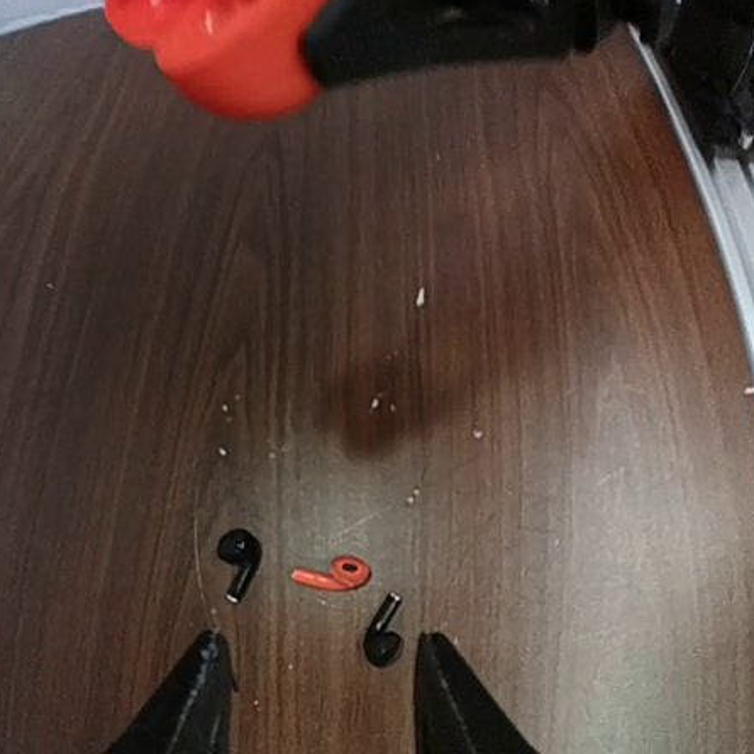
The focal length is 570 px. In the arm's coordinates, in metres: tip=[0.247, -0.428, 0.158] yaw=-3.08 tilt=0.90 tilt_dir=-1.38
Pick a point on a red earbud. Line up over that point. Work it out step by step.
Red earbud: at (348, 575)
Spot straight below the gripper: (376, 644)
Error right in the image ≈ -0.011 m
Error up in the image ≈ 0.030 m
Image right, in the arm's axes = (cos(yaw), sin(yaw)) = (cos(-3.08), sin(-3.08)) = (-0.998, -0.062)
Image up, in the arm's axes = (-sin(yaw), cos(yaw)) = (0.062, -0.998)
Move = error right * image right + error up * image up = -0.011 * (-0.998, -0.062) + 0.030 * (0.062, -0.998) = (0.013, -0.029) m
Target = tip + move = (0.247, -0.428) + (0.013, -0.029) = (0.260, -0.457) m
Length of the move = sqrt(0.013^2 + (-0.029)^2) = 0.032 m
Lined up before moving (within 0.02 m)? 0.032 >= 0.02, so no
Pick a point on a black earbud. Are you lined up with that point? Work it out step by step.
Black earbud: at (239, 549)
Spot straight below the gripper: (376, 644)
Error right in the image ≈ -0.058 m
Error up in the image ≈ 0.041 m
Image right, in the arm's axes = (cos(yaw), sin(yaw)) = (cos(-3.08), sin(-3.08)) = (-0.998, -0.062)
Image up, in the arm's axes = (-sin(yaw), cos(yaw)) = (0.062, -0.998)
Move = error right * image right + error up * image up = -0.058 * (-0.998, -0.062) + 0.041 * (0.062, -0.998) = (0.060, -0.037) m
Target = tip + move = (0.247, -0.428) + (0.060, -0.037) = (0.307, -0.465) m
Length of the move = sqrt(0.060^2 + (-0.037)^2) = 0.070 m
Lined up (within 0.02 m)? 0.070 >= 0.02, so no
